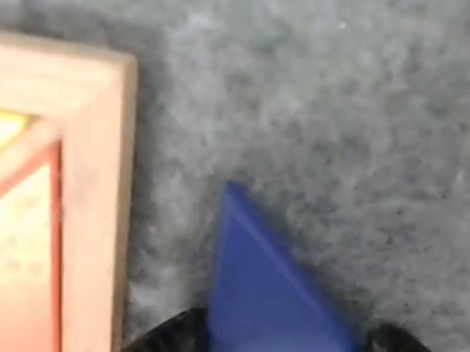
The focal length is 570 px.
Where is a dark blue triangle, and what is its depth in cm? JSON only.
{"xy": [267, 330], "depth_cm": 11.6}
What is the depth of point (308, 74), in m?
0.096
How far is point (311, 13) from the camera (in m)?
0.091
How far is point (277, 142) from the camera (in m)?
0.102
